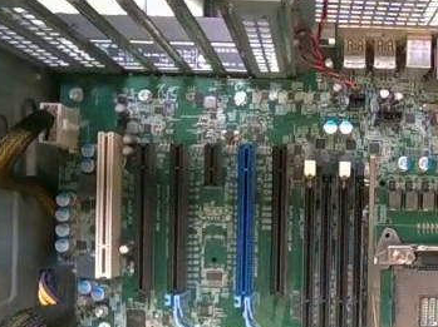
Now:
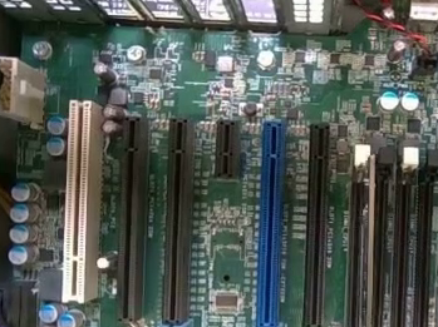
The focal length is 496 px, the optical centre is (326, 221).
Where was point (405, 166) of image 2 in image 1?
[341, 175]
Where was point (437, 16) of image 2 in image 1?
[363, 65]
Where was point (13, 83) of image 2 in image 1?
[58, 121]
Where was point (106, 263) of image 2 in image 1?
[126, 250]
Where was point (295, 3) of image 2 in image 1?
[257, 59]
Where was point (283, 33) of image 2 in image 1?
[252, 78]
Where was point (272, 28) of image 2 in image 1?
[244, 75]
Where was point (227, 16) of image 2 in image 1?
[210, 67]
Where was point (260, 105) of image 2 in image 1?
[236, 132]
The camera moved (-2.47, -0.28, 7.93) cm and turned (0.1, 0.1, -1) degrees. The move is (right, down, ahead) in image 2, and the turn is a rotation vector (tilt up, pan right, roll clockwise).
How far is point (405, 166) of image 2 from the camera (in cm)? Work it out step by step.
Match in image 1: (341, 175)
Lens distortion: small
Corrected for the turn = (341, 175) rotated by (-0.1, -0.1, 1) degrees = (341, 176)
Disparity in x = 341 − 405 = -64 px
Pixels from centre = 341 − 326 = 15 px
Depth = (focal length × move right − pixels from centre × move ahead) ÷ disparity = (496 × (-2.47) − 15 × 7.93) ÷ (-64) = (-1225.12 − 118.95) ÷ (-64) = -1344.07 ÷ (-64) = 21.0 cm
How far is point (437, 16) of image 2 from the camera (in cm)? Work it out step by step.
Match in image 1: (363, 65)
Lens distortion: small
Corrected for the turn = (363, 65) rotated by (-0.1, -0.1, 1) degrees = (365, 67)
Disparity in x = 365 − 437 = -72 px
Pixels from centre = 365 − 326 = 39 px
Depth = (focal length × move right − pixels from centre × move ahead) ÷ disparity = (496 × (-2.47) − 39 × 7.93) ÷ (-72) = (-1225.12 − 309.27) ÷ (-72) = -1534.39 ÷ (-72) = 21.3 cm
